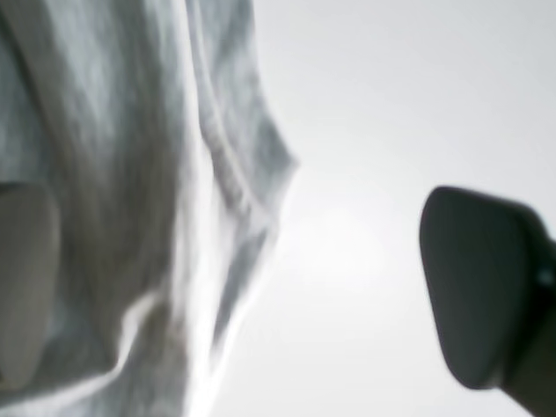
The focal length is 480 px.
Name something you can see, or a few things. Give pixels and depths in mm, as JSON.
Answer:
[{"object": "bare table", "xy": [505, 60], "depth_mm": 237}]

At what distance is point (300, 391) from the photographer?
0.226 meters

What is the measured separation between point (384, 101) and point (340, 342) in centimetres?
11.3

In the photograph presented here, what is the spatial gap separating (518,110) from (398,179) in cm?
6.7

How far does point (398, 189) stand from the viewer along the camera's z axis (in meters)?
0.230

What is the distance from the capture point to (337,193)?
0.223 meters

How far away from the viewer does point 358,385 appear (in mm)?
234

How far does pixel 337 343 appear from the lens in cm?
23.0

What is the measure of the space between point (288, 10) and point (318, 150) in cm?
5.9

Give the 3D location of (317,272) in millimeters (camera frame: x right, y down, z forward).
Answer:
(18, 30, 224)

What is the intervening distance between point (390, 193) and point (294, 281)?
0.197ft

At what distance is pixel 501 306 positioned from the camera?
0.071 meters

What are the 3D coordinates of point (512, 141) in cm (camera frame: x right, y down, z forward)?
(11.0, -3.1, 24.3)

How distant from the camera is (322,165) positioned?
0.718 feet

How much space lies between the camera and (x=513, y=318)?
0.224 ft
